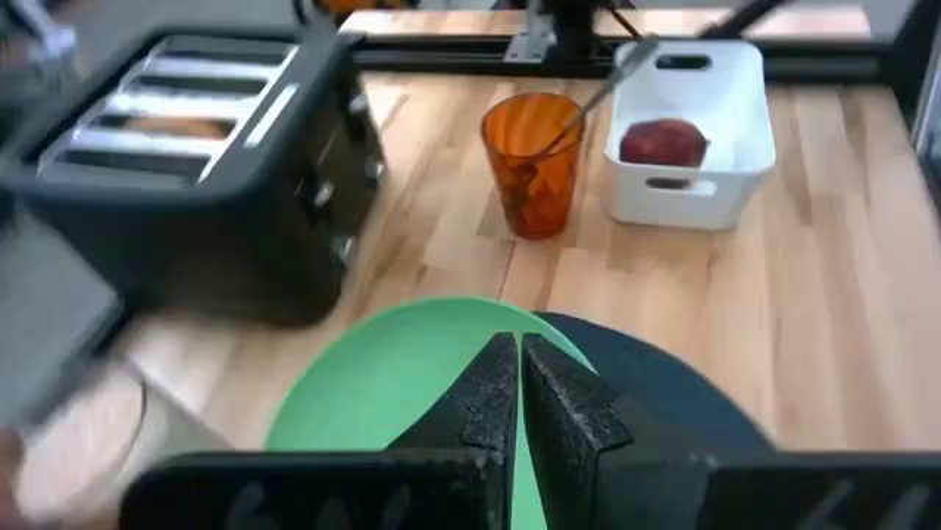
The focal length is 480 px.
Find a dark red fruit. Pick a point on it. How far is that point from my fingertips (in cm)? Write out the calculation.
Where the fingertips would meet: pixel (518, 353), depth: about 11.0 cm
Dark red fruit: pixel (662, 142), depth: about 44.2 cm
Ahead = object depth - fingertip depth = 44.2 - 11.0 = 33.2 cm
Right of the fingertips: about 16.5 cm
Down from the fingertips: about -13.8 cm
Total distance = sqrt(ahead^2 + right^2 + down^2) = sqrt(33.2^2 + 16.5^2 + (-13.8)^2) = 39.6 cm
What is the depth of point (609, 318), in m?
0.406
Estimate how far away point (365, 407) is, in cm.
37.6
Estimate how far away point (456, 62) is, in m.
0.659
